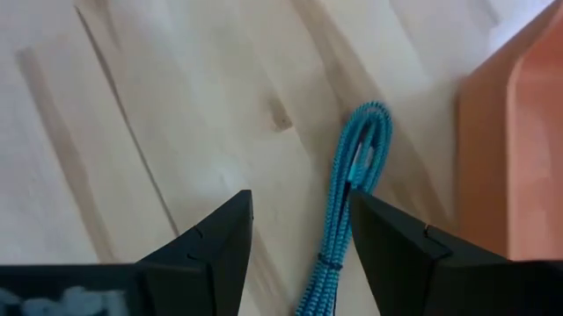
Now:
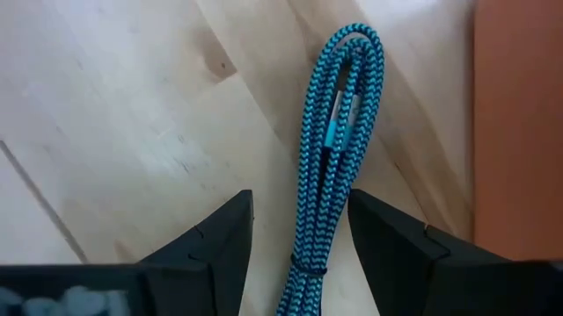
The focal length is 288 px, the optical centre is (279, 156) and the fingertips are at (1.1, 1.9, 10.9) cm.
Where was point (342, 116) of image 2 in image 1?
[361, 160]
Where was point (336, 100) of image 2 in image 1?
[358, 149]
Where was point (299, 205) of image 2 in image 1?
[327, 218]
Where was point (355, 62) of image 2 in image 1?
[371, 126]
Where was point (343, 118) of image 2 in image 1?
[362, 162]
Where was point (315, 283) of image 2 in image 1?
[333, 273]
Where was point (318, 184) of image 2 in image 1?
[341, 205]
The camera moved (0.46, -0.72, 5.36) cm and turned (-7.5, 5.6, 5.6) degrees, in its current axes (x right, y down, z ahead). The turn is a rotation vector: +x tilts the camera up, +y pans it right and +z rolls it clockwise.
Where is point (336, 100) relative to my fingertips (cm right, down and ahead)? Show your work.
Match in image 1: (358, 149)
Lens distortion: small, but there's too little parallax to triangulate reliably
Estimated depth ≈ 10.4 cm
Right of the camera = (x − centre x) × depth / focal length = (336 − 279) × 10.4 / 288 = 2.1 cm
Down from the camera = (y − centre y) × depth / focal length = (100 − 156) × 10.4 / 288 = -2.0 cm
Offset = (right, down, depth) − fingertips = (2.1, -2.0, 10.4) − (1.1, 1.9, 10.9) = (1.0, -3.9, -0.5) cm
Is that point where the fingertips would close? no
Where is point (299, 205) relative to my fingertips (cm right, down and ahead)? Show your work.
Match in image 1: (327, 218)
Lens distortion: small
Corrected for the turn = (327, 218) rotated by (7.5, -5.6, -5.6) degrees = (302, 176)
Shift in y = 176 − 205 = -29 px
Pixels from centre = 176 − 156 = 20 px
Depth = (focal length × move down − pixels from centre × move ahead) / shift = (288 × (-0.72) − 20 × 5.36) / (-29) = (-207.36 − 107.2) / (-29) = -314.56 / (-29) = 10.8 cm
Right of the camera = (x − centre x) × depth / focal length = (299 − 279) × 10.8 / 288 = 0.8 cm
Down from the camera = (y − centre y) × depth / focal length = (205 − 156) × 10.8 / 288 = 1.8 cm
Offset = (right, down, depth) − fingertips = (0.8, 1.8, 10.8) − (1.1, 1.9, 10.9) = (-0.3, -0.1, -0.1) cm
Is that point where the fingertips would close? yes
